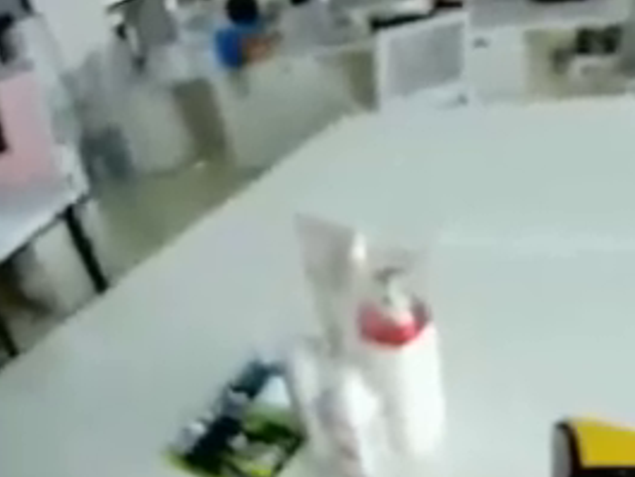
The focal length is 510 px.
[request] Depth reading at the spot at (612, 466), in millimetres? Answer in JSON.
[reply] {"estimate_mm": 76}
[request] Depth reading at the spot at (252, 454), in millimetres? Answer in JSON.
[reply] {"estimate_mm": 398}
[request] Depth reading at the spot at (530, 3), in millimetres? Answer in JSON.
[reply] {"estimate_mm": 2777}
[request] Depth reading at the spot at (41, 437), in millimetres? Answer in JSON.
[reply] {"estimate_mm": 458}
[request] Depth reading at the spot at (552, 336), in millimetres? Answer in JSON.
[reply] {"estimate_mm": 433}
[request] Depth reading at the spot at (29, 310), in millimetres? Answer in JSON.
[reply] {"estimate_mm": 1878}
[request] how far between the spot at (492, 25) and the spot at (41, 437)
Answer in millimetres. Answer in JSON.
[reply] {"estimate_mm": 2482}
